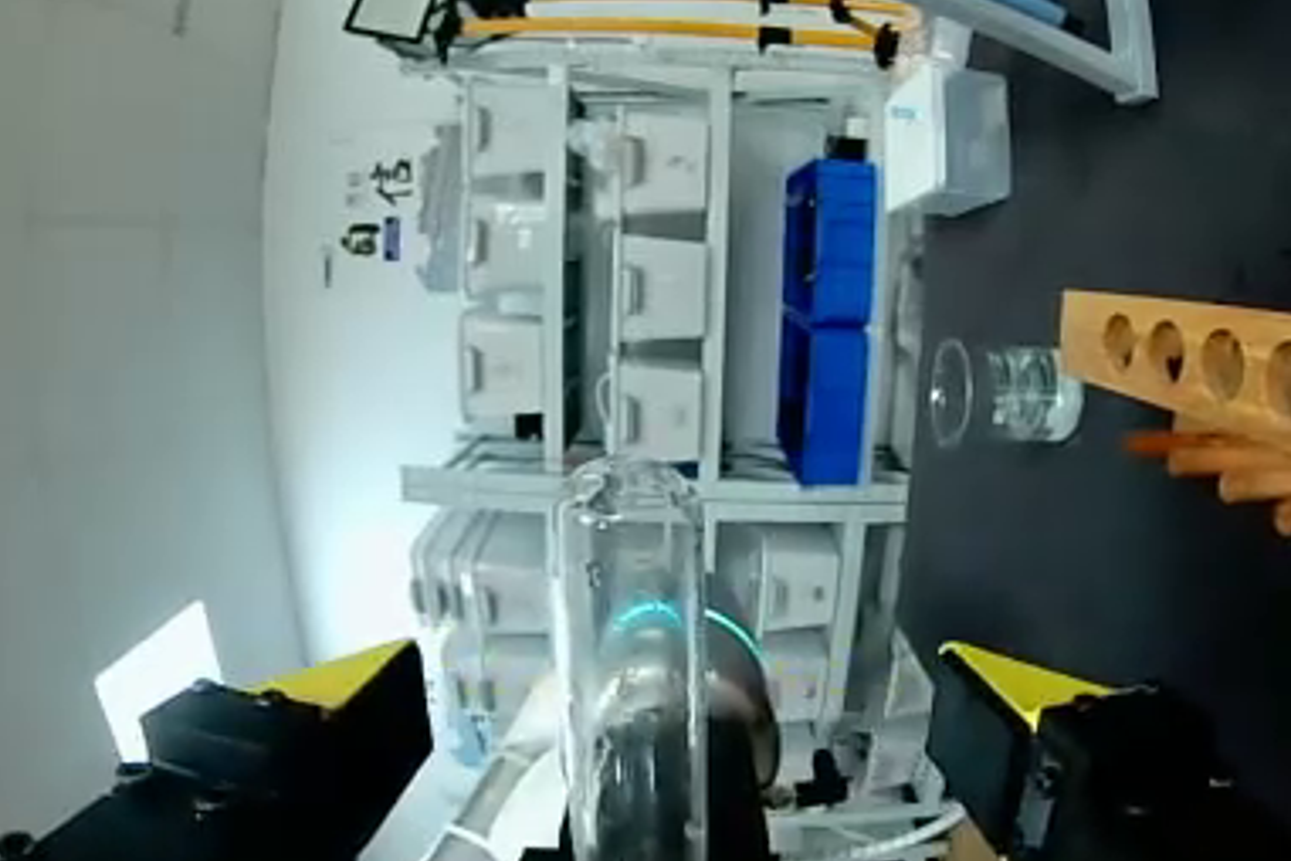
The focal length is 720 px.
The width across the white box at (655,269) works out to 0.22 m.
